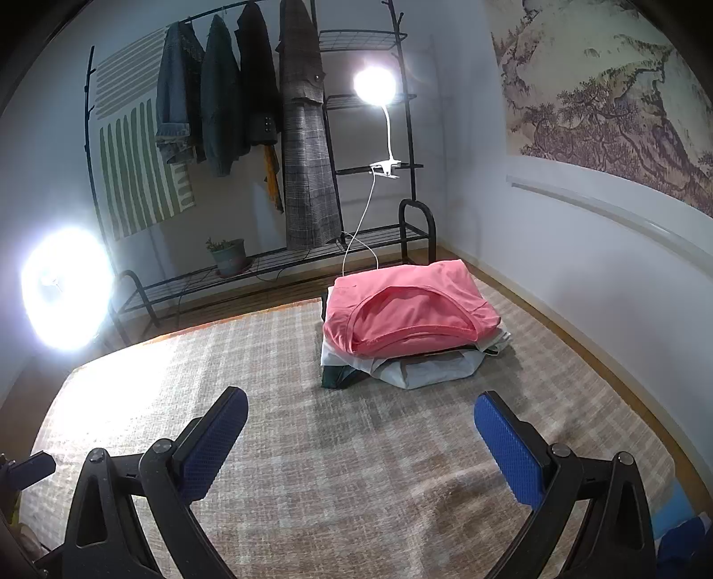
The depth offset of the coral-pink soft knit garment located at (401, 307) relative to the beige checked woven rug located at (311, 445) is 4.6 inches.
Given pixel (369, 305) and pixel (490, 523), the farther one from the lens is pixel (369, 305).
In camera coordinates, pixel (252, 106) has a depth of 24.6 inches.
